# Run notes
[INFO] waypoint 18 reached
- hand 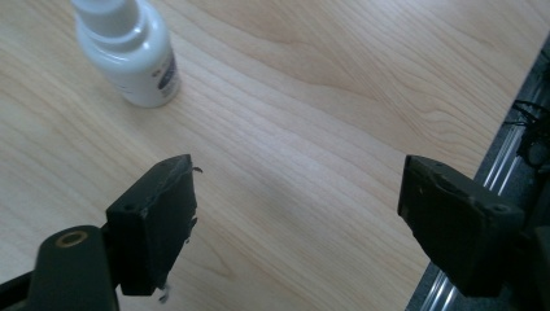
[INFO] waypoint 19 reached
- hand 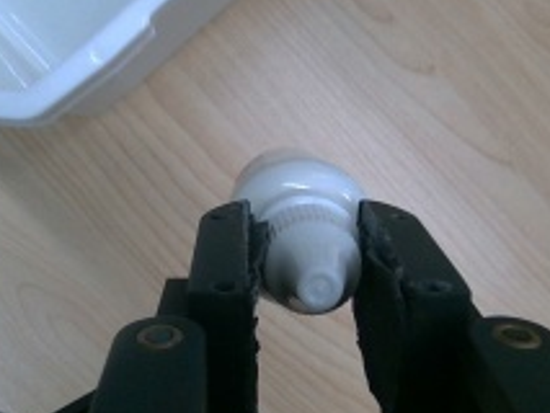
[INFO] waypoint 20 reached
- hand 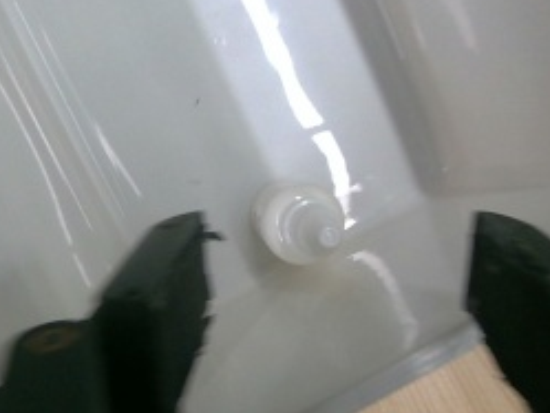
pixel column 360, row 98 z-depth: 0.226 metres
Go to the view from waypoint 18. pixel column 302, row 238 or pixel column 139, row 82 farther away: pixel column 302, row 238
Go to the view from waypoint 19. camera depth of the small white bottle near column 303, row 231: 0.103 metres
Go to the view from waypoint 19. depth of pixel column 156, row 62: 0.258 metres
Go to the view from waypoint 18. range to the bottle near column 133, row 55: 0.096 metres
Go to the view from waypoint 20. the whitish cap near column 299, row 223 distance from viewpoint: 0.201 metres
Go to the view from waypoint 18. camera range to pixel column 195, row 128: 0.150 metres
